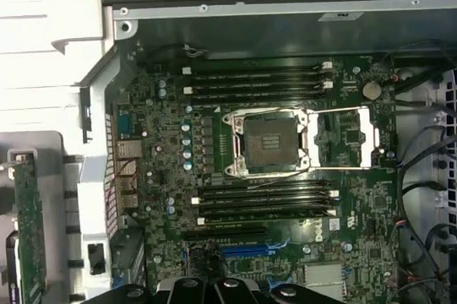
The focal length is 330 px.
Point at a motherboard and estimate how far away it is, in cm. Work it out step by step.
Pixel: (261, 161)
Edges: (115, 186), (394, 186)
Size in pixels = 394 − 115 = 279 px
Real size ≈ 30.5 cm
Distance = focal length × real size ÷ size in pixels = 330 × 30.5 ÷ 279 = 36.1 cm
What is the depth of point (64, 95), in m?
0.372
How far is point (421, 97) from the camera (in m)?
0.384
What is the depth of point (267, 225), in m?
0.364
